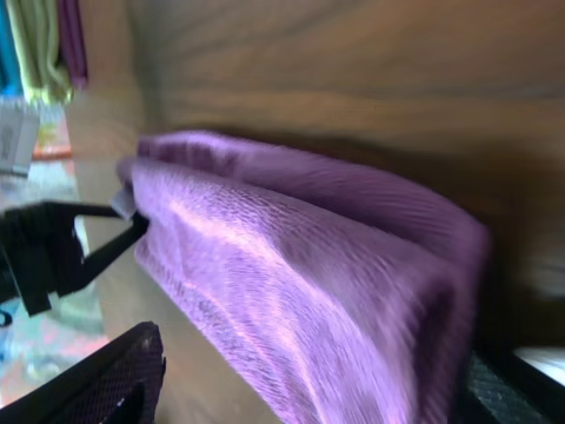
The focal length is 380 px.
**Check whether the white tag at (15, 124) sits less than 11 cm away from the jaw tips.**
Nope.

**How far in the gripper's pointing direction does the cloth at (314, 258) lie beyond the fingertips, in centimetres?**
1.1 cm.

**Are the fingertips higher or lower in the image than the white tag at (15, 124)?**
Lower.

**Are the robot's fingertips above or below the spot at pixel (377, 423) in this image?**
Above.

